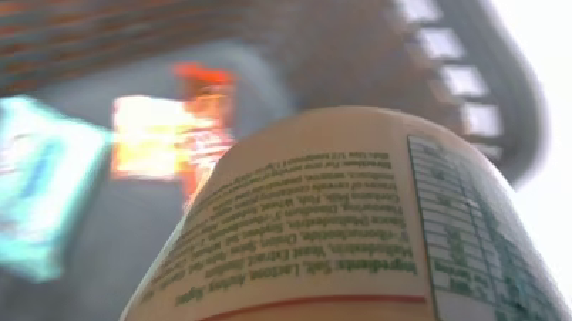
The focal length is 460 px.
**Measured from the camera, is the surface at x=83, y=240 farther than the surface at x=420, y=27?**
yes

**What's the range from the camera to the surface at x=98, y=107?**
about 44.3 centimeters

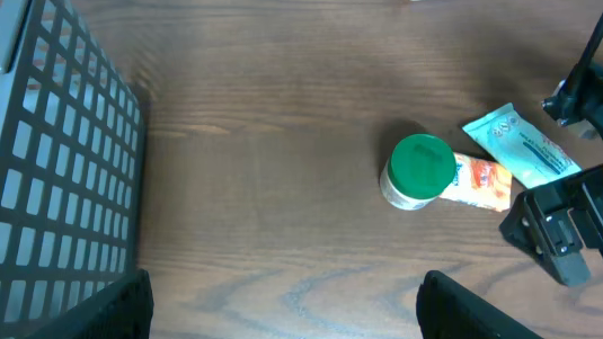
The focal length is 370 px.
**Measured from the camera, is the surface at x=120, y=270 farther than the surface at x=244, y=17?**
no

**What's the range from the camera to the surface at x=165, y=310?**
about 42.9 centimeters

